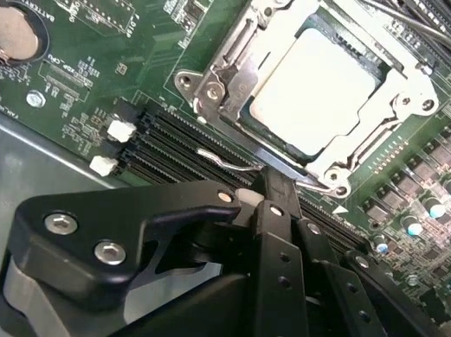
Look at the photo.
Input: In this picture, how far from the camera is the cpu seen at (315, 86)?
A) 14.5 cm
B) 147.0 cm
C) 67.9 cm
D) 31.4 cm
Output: A
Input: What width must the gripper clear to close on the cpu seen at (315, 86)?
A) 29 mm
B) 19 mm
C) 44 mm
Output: C
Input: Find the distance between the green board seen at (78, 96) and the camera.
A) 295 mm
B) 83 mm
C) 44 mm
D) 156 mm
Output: D
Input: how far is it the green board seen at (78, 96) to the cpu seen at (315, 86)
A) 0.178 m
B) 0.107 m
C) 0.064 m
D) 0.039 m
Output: B
